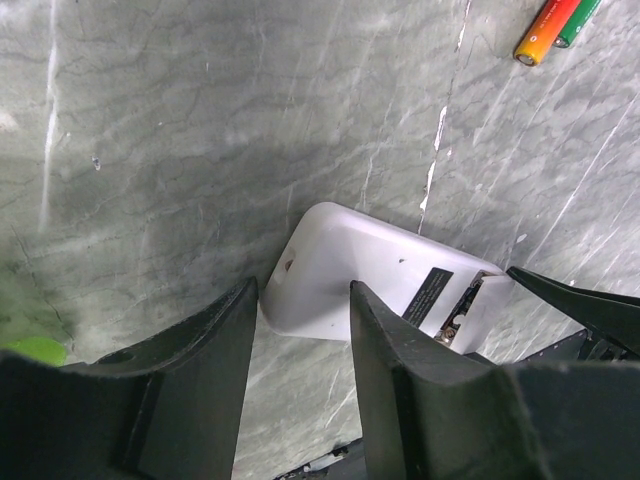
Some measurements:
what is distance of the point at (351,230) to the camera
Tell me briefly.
Looks like 13.9 cm.
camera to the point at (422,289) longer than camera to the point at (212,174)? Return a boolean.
True
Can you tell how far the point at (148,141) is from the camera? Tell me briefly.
Around 11.0 cm.
